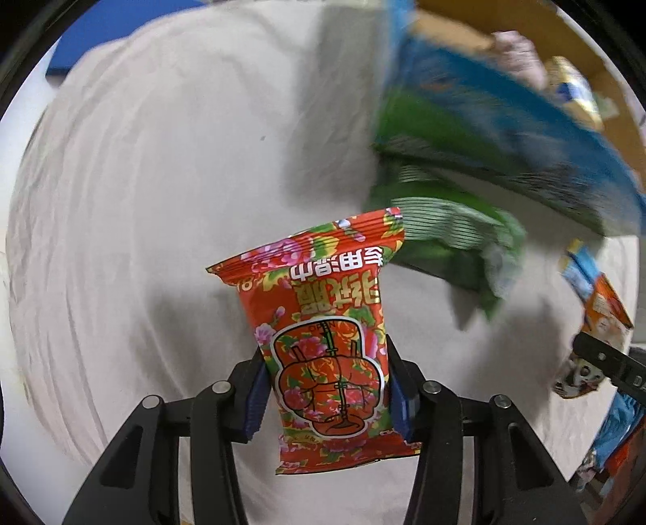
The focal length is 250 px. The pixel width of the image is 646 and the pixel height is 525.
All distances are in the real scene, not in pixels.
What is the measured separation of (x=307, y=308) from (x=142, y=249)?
14.0cm

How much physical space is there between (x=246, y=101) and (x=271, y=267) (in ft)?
0.461

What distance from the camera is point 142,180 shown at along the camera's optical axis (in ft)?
0.459

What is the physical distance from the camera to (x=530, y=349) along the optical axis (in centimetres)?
14.3

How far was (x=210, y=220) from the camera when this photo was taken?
141mm

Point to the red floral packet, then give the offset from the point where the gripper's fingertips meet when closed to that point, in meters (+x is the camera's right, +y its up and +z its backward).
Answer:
(323, 335), offset (-0.001, 0.013, 0.047)

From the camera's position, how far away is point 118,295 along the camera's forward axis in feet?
0.457

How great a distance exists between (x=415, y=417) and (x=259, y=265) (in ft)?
0.234

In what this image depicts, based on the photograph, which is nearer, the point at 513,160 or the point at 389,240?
the point at 389,240

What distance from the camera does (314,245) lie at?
8.1 centimetres

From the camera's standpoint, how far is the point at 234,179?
14.1 cm

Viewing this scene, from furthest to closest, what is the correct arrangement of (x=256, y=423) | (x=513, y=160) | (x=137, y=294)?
1. (x=137, y=294)
2. (x=513, y=160)
3. (x=256, y=423)

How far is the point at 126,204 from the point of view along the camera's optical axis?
139 millimetres

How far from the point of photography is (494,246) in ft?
0.372

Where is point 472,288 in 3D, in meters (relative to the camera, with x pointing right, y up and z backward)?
(0.094, -0.010, -0.140)

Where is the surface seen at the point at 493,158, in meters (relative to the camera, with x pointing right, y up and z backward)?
(0.097, 0.067, -0.108)

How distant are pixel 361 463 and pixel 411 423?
3.6 cm

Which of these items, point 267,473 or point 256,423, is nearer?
point 256,423
